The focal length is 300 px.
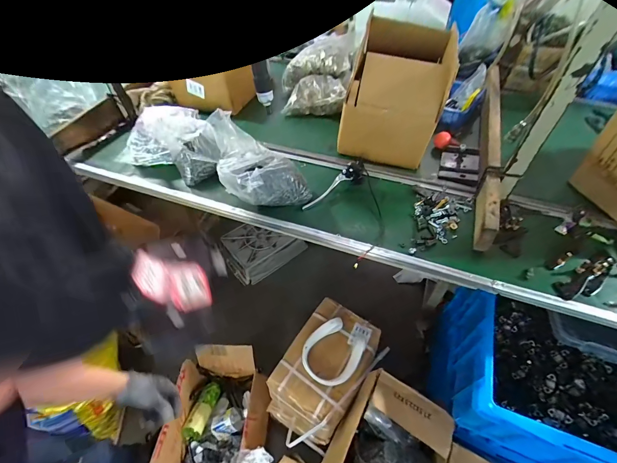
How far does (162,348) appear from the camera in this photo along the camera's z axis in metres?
1.374

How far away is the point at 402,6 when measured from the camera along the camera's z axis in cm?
102.5

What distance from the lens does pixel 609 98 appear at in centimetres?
114.9

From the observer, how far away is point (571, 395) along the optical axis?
643mm

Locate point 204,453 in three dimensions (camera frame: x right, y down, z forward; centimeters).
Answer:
(-33.3, 71.1, 95.5)

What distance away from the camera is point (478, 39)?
1162 mm

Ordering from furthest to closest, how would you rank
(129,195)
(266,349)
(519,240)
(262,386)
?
(266,349)
(129,195)
(262,386)
(519,240)

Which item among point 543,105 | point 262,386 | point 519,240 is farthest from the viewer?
point 262,386

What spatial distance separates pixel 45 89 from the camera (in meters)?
1.022

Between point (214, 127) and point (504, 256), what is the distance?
2.612 ft

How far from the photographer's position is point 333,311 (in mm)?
1016

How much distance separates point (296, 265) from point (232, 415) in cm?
81.8

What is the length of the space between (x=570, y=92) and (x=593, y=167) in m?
0.311

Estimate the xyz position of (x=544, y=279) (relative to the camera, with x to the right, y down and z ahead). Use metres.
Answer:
(0.500, 0.101, 0.624)

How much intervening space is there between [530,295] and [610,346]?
0.295 meters

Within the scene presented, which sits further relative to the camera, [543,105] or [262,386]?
[262,386]

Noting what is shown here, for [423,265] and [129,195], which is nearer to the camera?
[423,265]

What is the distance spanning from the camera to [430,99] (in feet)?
2.460

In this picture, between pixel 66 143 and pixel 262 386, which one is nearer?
pixel 66 143

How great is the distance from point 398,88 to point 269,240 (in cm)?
93.5

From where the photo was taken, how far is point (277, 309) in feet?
5.449

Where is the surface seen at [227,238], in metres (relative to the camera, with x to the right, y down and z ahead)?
(-0.397, 0.034, 1.469)

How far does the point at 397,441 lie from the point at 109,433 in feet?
3.227
